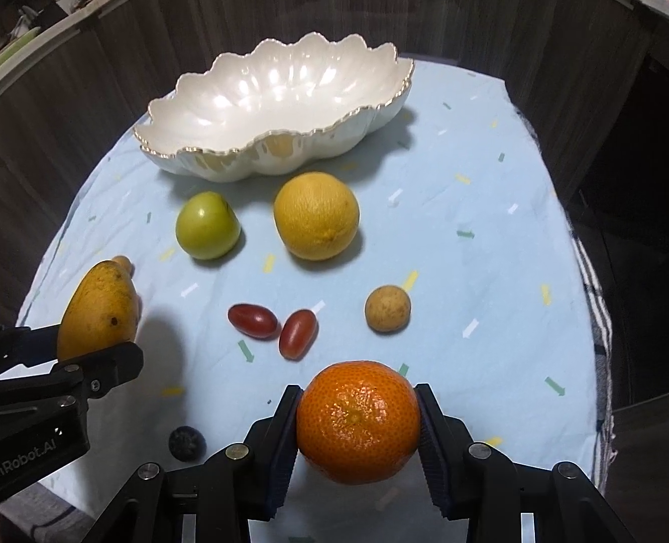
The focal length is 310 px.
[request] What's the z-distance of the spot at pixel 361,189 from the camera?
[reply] ~24.6 centimeters
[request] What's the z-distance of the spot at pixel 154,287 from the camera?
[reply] ~21.6 centimeters
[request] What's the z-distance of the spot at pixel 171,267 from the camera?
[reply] ~22.5 centimeters
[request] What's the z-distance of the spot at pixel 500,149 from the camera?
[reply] ~25.8 centimeters
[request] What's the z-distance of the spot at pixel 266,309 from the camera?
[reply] ~18.3 centimeters
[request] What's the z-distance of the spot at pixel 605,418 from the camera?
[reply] ~13.1 centimeters
